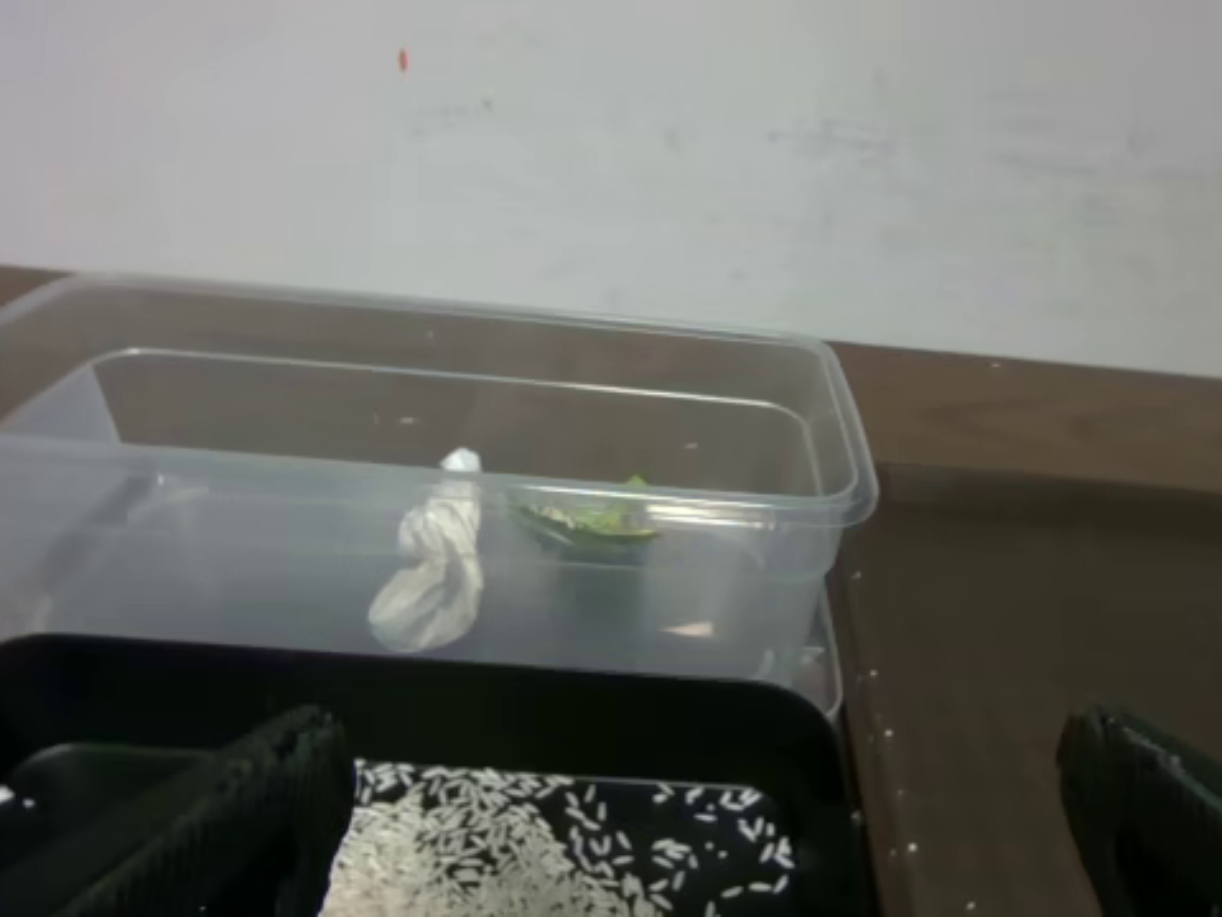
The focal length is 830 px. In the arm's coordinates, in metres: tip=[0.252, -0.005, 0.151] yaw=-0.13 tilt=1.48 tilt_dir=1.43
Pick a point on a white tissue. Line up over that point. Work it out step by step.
White tissue: at (423, 610)
Going straight down, the gripper lands: below the image
Error right in the image ≈ -0.079 m
Error up in the image ≈ 0.142 m
Image right, in the arm's axes = (cos(yaw), sin(yaw)) = (cos(-0.13), sin(-0.13)) = (0.992, -0.130)
Image up, in the arm's axes = (-sin(yaw), cos(yaw)) = (0.130, 0.992)
Move = error right × image right + error up × image up = -0.079 × (0.992, -0.130) + 0.142 × (0.130, 0.992) = (-0.060, 0.151) m
Target = tip + move = (0.252, -0.005) + (-0.060, 0.151) = (0.192, 0.146) m
Distance to move = √((-0.060)² + 0.151²) = 0.162 m
Lined up already (within 0.02 m)? 0.162 ≥ 0.02, so no
